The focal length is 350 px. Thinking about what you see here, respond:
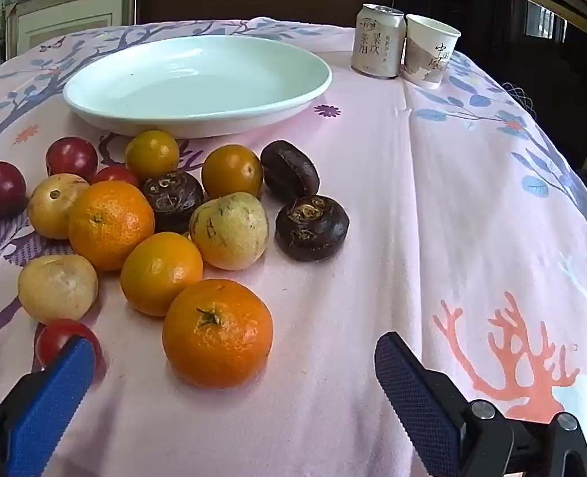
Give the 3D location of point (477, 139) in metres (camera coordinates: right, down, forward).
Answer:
(0.189, -0.097, 0.308)

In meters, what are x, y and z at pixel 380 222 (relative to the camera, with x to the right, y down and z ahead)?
(0.056, -0.010, 0.220)

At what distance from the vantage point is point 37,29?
3.034 feet

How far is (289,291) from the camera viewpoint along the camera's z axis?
178 mm

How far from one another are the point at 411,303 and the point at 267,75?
0.30m

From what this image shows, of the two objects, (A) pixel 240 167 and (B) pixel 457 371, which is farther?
(A) pixel 240 167

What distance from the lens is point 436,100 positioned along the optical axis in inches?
14.52

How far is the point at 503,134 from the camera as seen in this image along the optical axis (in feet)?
1.04

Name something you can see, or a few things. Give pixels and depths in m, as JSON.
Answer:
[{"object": "orange", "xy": [217, 333], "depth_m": 0.120}, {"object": "tablecloth", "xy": [432, 249], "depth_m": 0.207}]

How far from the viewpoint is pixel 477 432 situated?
6.4 centimetres

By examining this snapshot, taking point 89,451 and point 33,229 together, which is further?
point 33,229

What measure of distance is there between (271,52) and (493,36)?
97.6 cm

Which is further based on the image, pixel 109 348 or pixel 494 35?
pixel 494 35

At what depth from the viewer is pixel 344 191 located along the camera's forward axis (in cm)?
23.8

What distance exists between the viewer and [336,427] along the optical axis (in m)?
0.13

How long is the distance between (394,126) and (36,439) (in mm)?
338

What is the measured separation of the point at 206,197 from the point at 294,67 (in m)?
0.22

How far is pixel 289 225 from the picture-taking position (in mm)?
187
